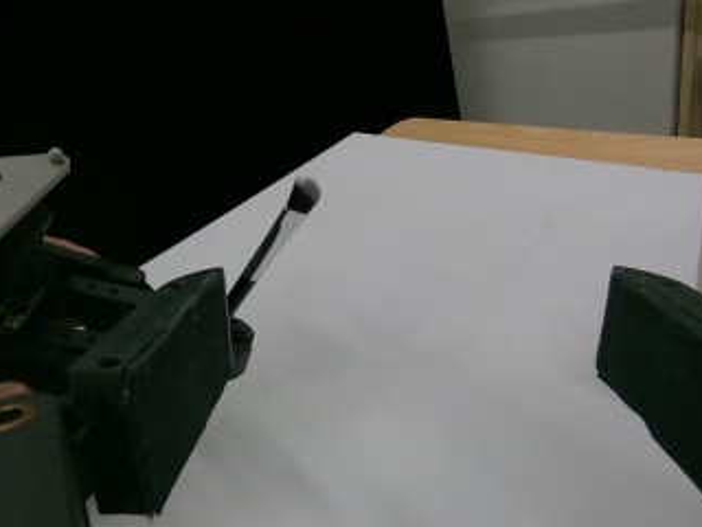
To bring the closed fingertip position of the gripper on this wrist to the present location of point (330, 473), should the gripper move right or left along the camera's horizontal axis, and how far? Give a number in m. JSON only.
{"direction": "left", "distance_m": 0.025}

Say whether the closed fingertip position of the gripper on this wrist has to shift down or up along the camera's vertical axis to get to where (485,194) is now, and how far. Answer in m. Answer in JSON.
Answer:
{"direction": "up", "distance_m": 0.070}

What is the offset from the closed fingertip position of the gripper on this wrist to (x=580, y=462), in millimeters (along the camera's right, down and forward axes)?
(93, 86, 104)

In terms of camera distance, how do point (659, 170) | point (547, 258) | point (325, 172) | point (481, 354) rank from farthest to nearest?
point (325, 172) > point (659, 170) > point (547, 258) > point (481, 354)

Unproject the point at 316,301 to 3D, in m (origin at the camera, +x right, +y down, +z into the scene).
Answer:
(-0.026, 0.031, 0.383)

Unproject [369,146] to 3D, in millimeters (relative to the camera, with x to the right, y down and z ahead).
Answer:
(25, -151, 615)

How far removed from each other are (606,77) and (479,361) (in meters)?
1.41

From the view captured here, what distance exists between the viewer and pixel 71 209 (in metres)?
1.16

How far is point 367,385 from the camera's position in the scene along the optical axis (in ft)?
0.97

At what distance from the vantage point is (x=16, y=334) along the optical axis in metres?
0.20

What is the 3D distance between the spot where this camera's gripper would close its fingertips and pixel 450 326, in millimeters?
211

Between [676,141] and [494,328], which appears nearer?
[494,328]

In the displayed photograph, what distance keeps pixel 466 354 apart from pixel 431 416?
47 mm

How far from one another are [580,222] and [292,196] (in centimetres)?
26.3

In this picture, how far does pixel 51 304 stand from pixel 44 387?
3.9 centimetres

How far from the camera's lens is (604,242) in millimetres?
328

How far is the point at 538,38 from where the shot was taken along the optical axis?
1.44 metres

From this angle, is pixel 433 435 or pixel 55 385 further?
pixel 433 435

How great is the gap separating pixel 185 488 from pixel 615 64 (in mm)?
1520

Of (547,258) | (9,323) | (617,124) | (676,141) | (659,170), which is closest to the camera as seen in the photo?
(9,323)

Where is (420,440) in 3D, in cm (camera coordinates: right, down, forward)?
(3.7, 9.5, 25.4)

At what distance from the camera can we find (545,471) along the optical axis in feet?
0.71

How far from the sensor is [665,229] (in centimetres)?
31.8

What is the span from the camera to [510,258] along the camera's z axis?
0.35m

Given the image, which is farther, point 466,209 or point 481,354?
point 466,209

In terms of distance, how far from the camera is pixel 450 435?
0.25 metres

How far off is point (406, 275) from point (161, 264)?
29.5cm
